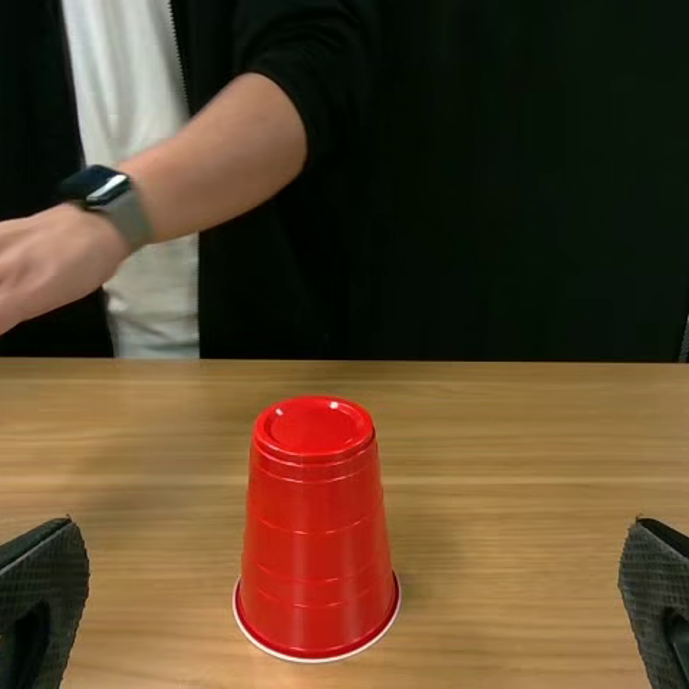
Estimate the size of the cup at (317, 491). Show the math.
Actual size: about 13.9 cm
Opposite edges: (317, 396), (317, 662)
Size in the image = 662 - 396 = 266 px
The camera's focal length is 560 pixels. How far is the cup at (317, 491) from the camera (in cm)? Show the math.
Depth = focal length * actual size / size in the image = 560 * 13.9 / 266 = 29.3 cm
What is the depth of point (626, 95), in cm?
74.3
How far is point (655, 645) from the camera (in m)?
0.084
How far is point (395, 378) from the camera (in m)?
0.601
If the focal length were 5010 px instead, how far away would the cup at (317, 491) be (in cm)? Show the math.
Depth = focal length * actual size / size in the image = 5010 * 13.9 / 266 = 261.8 cm
